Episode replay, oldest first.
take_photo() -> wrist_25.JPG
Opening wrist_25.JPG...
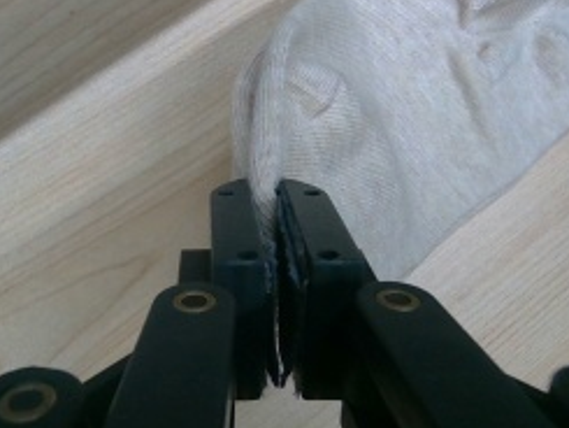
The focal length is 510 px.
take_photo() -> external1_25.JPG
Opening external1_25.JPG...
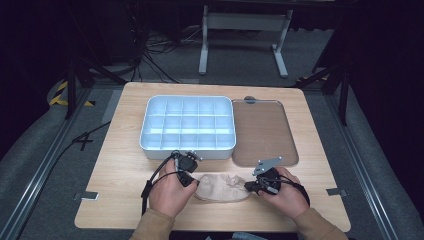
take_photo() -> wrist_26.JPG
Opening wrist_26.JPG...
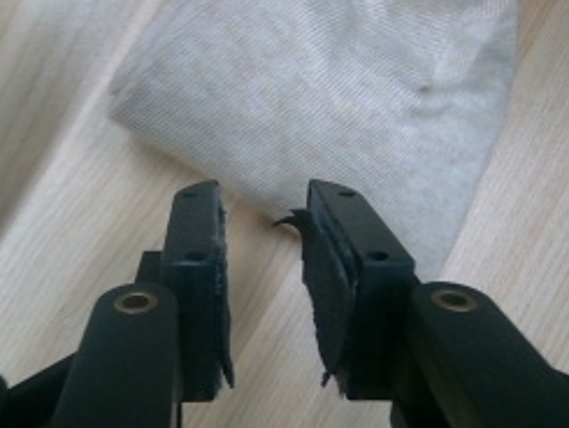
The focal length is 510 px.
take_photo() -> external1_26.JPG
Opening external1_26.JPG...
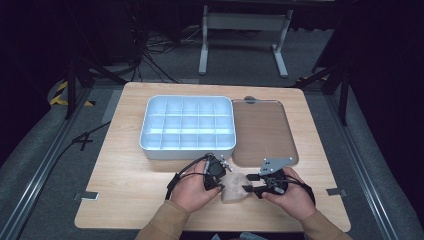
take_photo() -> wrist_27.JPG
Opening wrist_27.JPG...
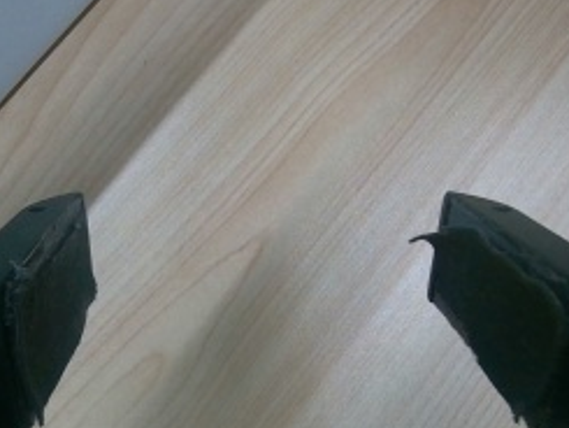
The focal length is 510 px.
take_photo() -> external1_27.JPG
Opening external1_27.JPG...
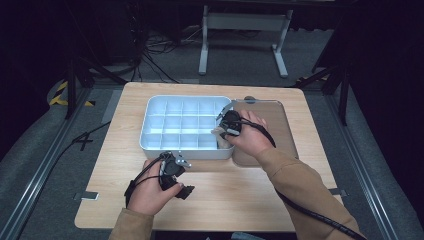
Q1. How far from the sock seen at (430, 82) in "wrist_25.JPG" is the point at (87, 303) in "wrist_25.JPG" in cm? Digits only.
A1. 11.9

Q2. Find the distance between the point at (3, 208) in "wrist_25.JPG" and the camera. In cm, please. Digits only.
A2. 12.8

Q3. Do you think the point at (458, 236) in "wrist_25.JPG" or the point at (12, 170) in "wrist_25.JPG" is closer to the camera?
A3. point at (12, 170) in "wrist_25.JPG"

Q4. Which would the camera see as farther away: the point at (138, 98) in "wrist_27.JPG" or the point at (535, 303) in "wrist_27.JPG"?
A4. point at (138, 98) in "wrist_27.JPG"

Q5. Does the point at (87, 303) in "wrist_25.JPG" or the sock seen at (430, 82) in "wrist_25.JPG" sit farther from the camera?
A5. sock seen at (430, 82) in "wrist_25.JPG"

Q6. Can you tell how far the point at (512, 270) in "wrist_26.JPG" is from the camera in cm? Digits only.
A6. 14.2

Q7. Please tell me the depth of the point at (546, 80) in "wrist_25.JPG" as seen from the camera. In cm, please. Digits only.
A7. 17.3

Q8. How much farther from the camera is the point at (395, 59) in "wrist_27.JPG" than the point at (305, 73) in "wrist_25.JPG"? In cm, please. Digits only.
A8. 3.9

